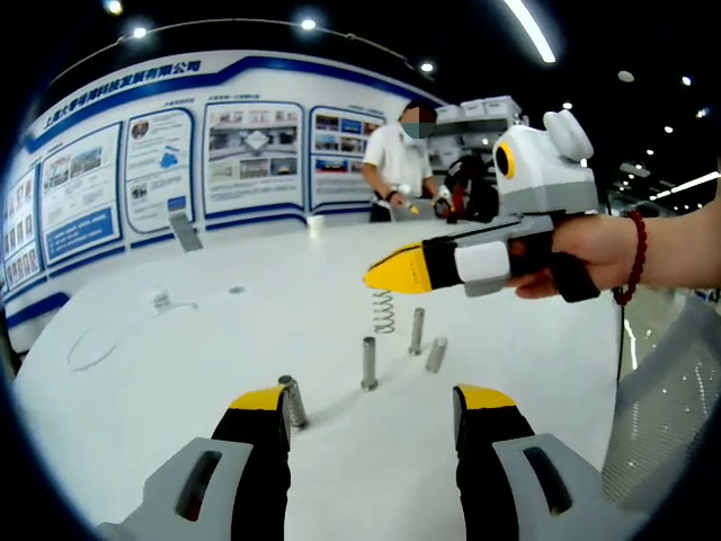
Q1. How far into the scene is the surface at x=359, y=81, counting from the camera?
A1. Looking through the camera, the surface at x=359, y=81 is about 2.07 m away.

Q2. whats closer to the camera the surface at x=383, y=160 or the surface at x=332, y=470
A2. From the camera's viewpoint, the closer of the surface at x=383, y=160 and the surface at x=332, y=470 is the surface at x=332, y=470.

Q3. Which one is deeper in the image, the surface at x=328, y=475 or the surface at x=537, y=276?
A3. Comparing the surface at x=537, y=276 with the surface at x=328, y=475, the object at greater depth is the surface at x=537, y=276.

